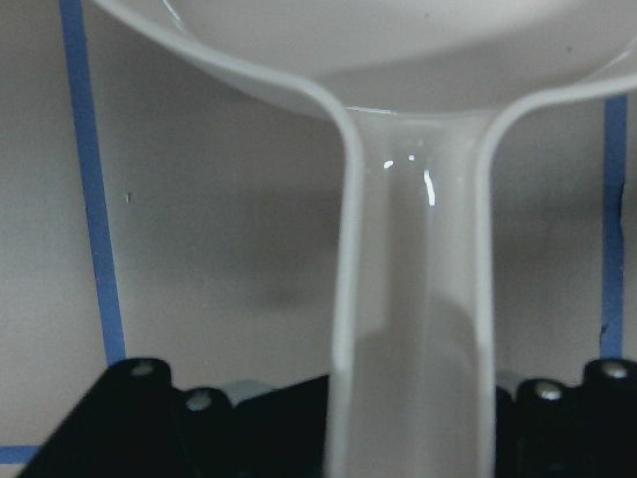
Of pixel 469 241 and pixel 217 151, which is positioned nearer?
pixel 469 241

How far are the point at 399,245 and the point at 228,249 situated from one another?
0.136 metres

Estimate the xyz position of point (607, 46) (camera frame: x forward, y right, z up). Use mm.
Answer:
(185, 102, 68)

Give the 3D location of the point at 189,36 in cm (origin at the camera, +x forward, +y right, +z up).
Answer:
(19.3, -4.6, 7.2)

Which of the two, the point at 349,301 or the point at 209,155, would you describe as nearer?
the point at 349,301

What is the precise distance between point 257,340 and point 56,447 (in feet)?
0.571

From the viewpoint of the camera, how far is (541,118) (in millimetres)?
240

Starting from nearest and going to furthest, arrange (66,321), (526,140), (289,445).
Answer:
1. (289,445)
2. (526,140)
3. (66,321)

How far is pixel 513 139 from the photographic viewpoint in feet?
0.796

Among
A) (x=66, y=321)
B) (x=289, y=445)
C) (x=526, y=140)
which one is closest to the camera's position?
(x=289, y=445)

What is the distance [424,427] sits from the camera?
0.122m

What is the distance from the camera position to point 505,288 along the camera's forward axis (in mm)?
253

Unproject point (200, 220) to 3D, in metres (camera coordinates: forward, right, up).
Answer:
(0.257, -0.055, 0.009)

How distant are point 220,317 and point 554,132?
17.8 centimetres

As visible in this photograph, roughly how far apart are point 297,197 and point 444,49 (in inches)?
3.68

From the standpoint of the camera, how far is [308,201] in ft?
0.828

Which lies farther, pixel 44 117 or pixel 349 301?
pixel 44 117

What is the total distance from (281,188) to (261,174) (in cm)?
1.1

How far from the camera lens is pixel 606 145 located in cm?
24.1

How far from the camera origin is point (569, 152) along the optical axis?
242mm

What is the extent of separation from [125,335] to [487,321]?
0.651 ft

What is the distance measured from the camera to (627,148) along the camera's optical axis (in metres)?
0.240

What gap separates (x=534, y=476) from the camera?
3.21 inches
